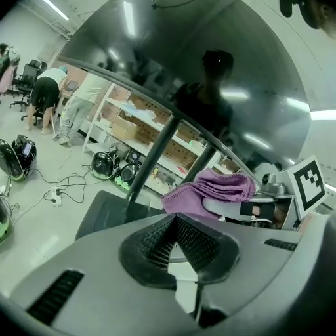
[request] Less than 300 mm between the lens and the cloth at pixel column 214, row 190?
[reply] yes
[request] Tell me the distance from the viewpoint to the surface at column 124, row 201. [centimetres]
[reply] 39.5 cm
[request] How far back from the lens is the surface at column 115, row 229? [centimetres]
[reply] 7.2 cm
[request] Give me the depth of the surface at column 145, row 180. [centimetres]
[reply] 42.2 cm
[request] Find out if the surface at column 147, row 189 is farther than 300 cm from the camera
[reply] no
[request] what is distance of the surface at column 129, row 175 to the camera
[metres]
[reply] 1.308 m
